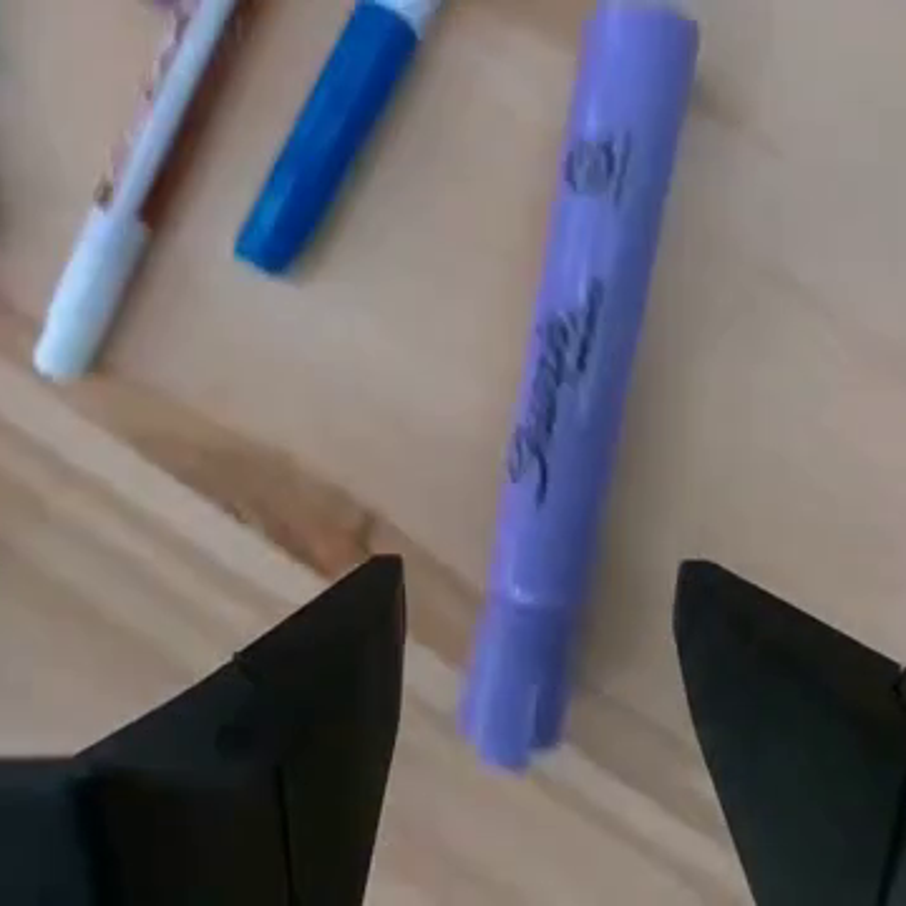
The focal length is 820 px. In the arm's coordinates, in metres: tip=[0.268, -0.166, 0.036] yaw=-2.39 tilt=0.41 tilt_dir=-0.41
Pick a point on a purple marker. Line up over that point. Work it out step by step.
Purple marker: at (570, 378)
Where the gripper would land: (568, 582)
Offset right in the picture ≈ 0.000 m
Offset up in the picture ≈ 0.033 m
Picture right, in the arm's axes = (cos(yaw), sin(yaw)) = (cos(-2.39), sin(-2.39)) = (-0.731, -0.683)
Picture up, in the arm's axes = (-sin(yaw), cos(yaw)) = (0.683, -0.731)
Move = offset right · picture right + offset up · picture up = 0.000 · (-0.731, -0.683) + 0.033 · (0.683, -0.731) = (0.023, -0.024) m
Target = tip + move = (0.268, -0.166) + (0.023, -0.024) = (0.291, -0.190) m
Distance to move = √(0.023² + (-0.024)²) = 0.033 m
Lined up before moving (within 0.02 m)? 0.033 ≥ 0.02, so no
